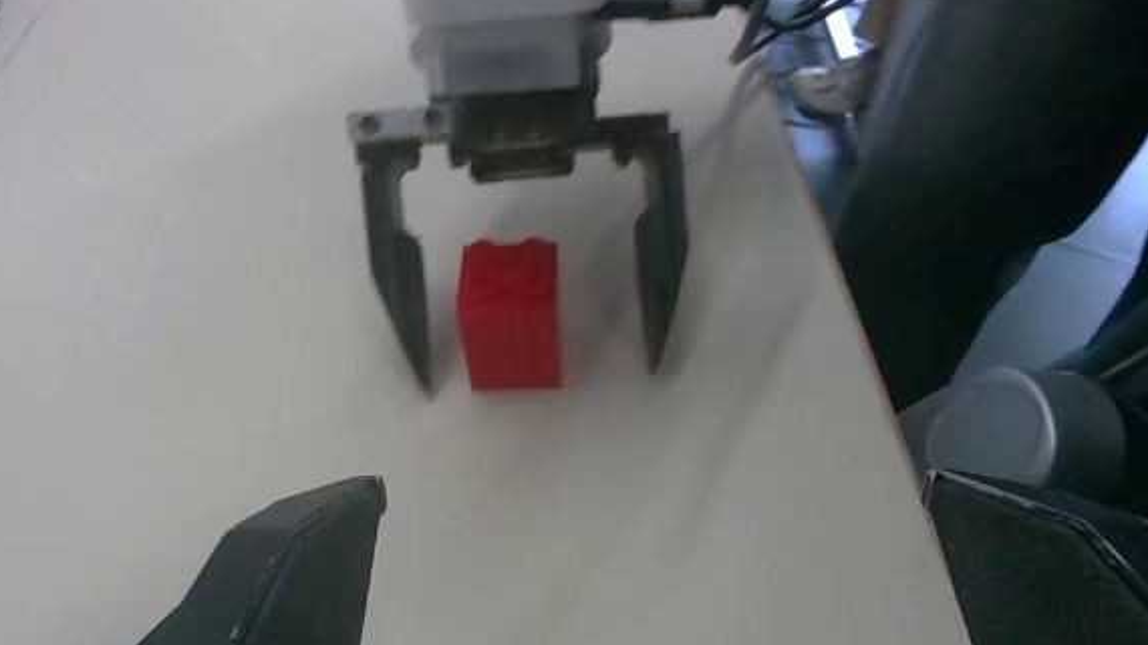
Q1. What does the cube measure across? A rough figure will do.
A1. Roughly 30 millimetres

Q2. How long is the cube in actual size? A rough figure will do.
A2. Roughly 46 millimetres

Q3. Give me the depth of the cube. A rough figure will do.
A3. Roughly 236 millimetres

